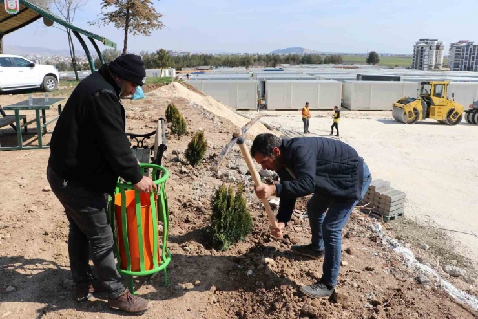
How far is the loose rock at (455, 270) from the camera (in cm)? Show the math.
Edges: (442, 267), (464, 274)
Physical size ≈ 28.6 cm
Apparent size = √((464 - 442)² + (274 - 267)²) = 23 px
Focal length ≈ 390 px
Distance from the camera = focal length · physical size / apparent size = 390 · 28.6 / 23 = 485.0 cm
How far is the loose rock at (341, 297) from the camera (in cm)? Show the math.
Edges: (332, 293), (348, 300)
Physical size ≈ 15.4 cm
Apparent size = √((348 - 332)² + (300 - 293)²) = 17 px
Distance from the camera = focal length · physical size / apparent size = 390 · 15.4 / 17 = 353.3 cm
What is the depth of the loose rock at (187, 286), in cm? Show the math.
Edges: (178, 286), (193, 284)
Physical size ≈ 13.4 cm
Apparent size = √((193 - 178)² + (286 - 284)²) = 15 px
Distance from the camera = focal length · physical size / apparent size = 390 · 13.4 / 15 = 348.4 cm
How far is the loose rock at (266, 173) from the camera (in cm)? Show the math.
Edges: (259, 171), (275, 173)
Physical size ≈ 28.4 cm
Apparent size = √((275 - 259)² + (173 - 171)²) = 16 px
Distance from the camera = focal length · physical size / apparent size = 390 · 28.4 / 16 = 692.2 cm
